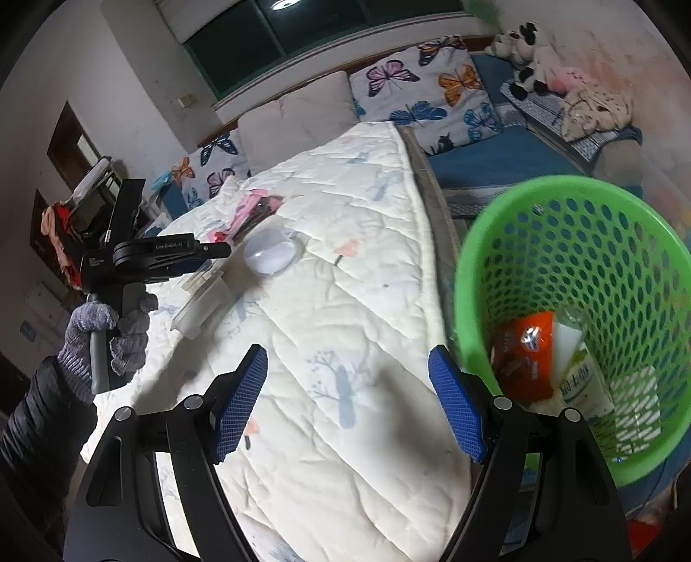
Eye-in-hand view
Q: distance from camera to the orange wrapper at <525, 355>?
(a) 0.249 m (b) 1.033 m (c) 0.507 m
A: (a)
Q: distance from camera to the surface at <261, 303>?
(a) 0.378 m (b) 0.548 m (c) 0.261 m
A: (c)
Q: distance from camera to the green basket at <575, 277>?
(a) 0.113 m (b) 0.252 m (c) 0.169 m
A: (b)
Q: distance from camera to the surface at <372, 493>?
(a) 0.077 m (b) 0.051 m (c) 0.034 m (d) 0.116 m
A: (d)
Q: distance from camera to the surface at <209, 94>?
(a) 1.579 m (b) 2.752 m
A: (a)
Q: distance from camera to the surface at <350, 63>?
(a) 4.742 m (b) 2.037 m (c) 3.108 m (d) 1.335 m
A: (d)
